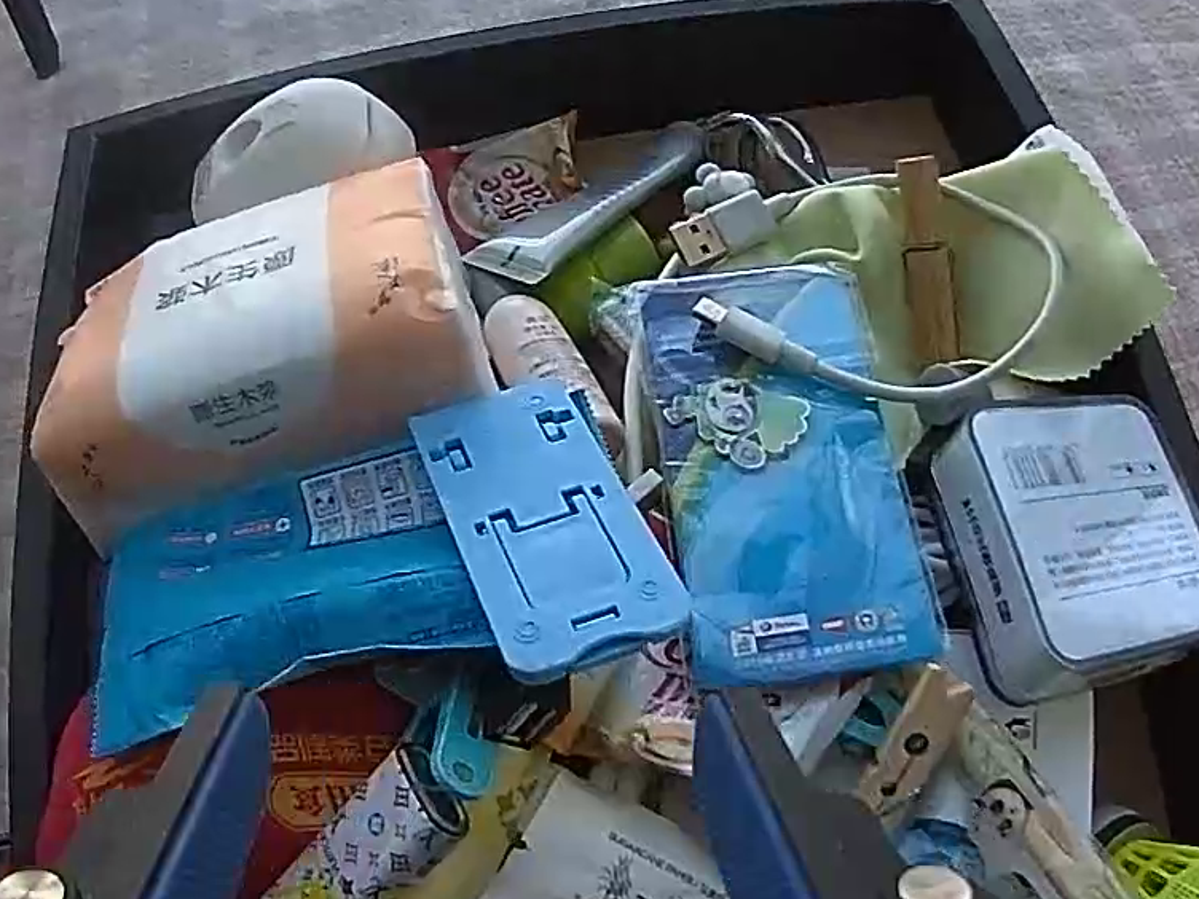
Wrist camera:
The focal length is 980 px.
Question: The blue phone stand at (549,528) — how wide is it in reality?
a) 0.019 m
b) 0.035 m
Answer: b)

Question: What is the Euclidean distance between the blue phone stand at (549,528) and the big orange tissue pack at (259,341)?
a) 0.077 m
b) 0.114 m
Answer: a)

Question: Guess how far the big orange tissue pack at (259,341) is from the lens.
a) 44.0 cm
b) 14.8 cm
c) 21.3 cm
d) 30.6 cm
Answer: c)

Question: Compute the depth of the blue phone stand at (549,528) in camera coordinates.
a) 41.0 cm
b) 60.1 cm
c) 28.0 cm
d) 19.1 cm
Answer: d)

